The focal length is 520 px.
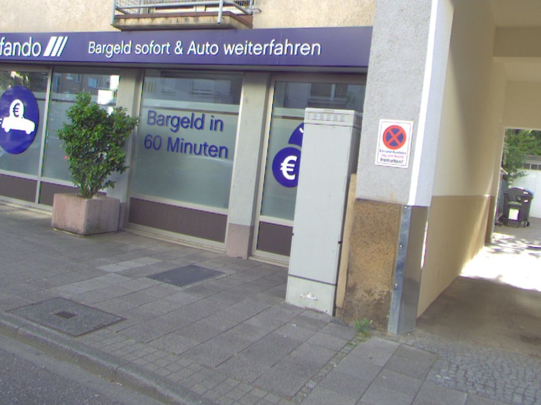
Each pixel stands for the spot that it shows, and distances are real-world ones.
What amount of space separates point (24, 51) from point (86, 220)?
3.19 metres

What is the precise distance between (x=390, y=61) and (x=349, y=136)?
750 mm

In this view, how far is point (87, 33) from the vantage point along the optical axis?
24.9 feet

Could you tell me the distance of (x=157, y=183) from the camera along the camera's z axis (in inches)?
314

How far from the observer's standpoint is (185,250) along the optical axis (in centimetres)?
716

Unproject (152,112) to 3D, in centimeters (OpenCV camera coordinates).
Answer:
(-179, -132, 776)

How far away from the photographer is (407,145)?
460 centimetres

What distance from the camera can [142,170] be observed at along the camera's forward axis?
810 cm

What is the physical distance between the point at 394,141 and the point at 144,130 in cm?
464

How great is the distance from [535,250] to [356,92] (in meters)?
8.24

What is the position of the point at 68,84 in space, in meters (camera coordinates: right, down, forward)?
(-4.73, -2.65, 11.86)

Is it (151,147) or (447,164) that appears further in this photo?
(151,147)

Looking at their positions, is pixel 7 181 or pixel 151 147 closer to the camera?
pixel 151 147

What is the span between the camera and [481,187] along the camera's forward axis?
10.1 meters

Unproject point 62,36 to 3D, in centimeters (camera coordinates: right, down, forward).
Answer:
(-321, -247, 780)

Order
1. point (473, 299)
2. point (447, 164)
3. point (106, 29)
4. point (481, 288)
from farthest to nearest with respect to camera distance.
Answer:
point (106, 29)
point (481, 288)
point (473, 299)
point (447, 164)

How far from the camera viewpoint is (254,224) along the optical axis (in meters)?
6.93

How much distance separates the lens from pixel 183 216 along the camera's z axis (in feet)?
24.5

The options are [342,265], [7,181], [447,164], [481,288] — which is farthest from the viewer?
[7,181]

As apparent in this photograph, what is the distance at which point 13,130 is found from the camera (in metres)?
9.16

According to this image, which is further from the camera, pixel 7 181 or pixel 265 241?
pixel 7 181

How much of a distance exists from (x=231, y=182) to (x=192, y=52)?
1737 mm

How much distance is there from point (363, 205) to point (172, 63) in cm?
354
